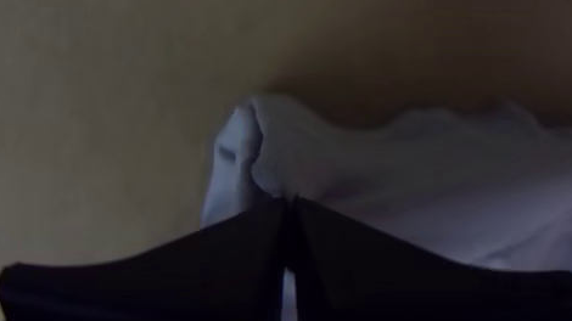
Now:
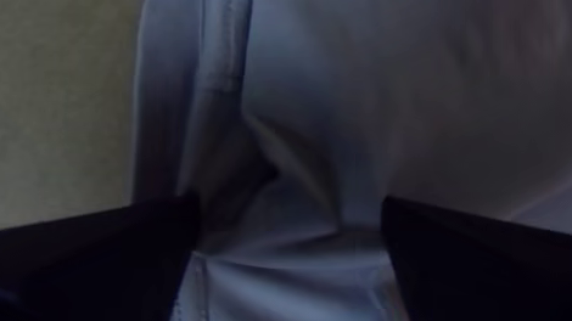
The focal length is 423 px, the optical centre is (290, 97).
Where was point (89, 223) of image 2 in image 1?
on the gripper
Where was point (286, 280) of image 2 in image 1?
out of view
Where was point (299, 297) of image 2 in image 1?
out of view
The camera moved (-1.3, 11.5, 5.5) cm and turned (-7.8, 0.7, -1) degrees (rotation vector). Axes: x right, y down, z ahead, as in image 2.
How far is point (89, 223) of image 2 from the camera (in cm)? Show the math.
Same point in image 1: it moves with the camera, so can't triangulate
Depth by eye: about 7.1 cm
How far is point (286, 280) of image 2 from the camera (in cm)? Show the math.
Same point in image 1: out of view, so can't triangulate
Depth by eye: about 11.7 cm
